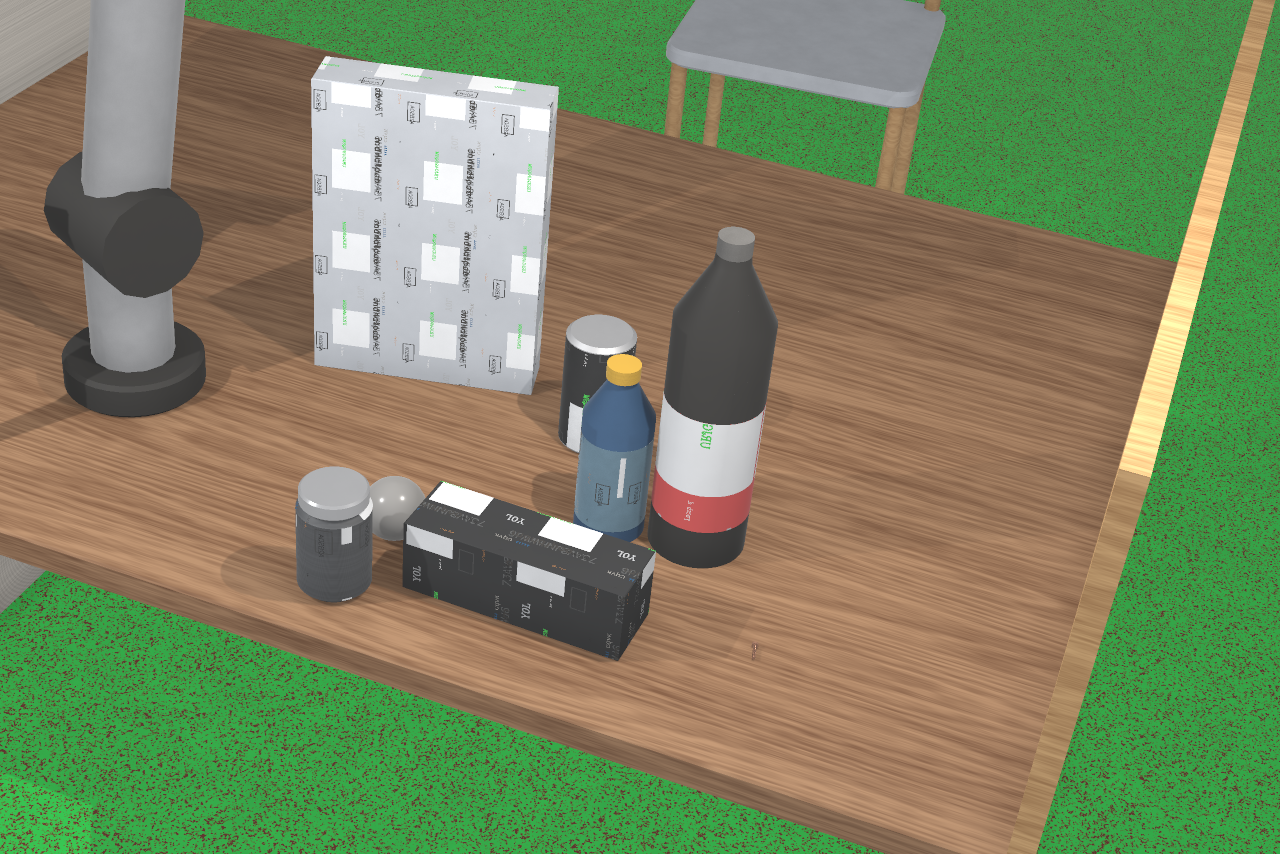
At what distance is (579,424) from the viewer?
1.762 metres

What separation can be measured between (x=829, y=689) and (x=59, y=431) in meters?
0.750

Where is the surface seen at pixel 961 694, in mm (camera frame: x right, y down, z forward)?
(266, 221, 1557)

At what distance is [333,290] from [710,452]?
1.470ft

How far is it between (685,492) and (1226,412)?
1.925 m

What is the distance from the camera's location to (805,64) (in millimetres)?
3194

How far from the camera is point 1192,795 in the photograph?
2495 mm

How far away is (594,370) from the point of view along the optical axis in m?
1.724

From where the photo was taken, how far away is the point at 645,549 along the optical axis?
61.54 inches

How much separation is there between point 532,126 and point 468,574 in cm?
41.5

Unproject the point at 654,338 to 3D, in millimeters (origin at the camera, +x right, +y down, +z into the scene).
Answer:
(15, -92, 1965)

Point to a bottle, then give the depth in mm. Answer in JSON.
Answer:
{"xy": [713, 410], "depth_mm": 1564}

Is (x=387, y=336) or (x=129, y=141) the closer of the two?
(x=129, y=141)

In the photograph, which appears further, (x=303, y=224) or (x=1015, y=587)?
(x=303, y=224)

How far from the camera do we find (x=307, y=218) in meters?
2.106

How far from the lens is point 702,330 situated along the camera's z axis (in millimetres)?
1531

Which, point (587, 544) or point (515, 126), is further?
point (515, 126)

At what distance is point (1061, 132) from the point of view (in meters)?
4.148
